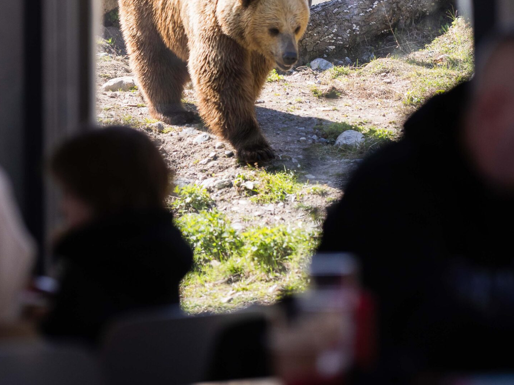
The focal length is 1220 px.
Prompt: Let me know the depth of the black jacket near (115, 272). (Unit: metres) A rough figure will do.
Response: 2.48 metres

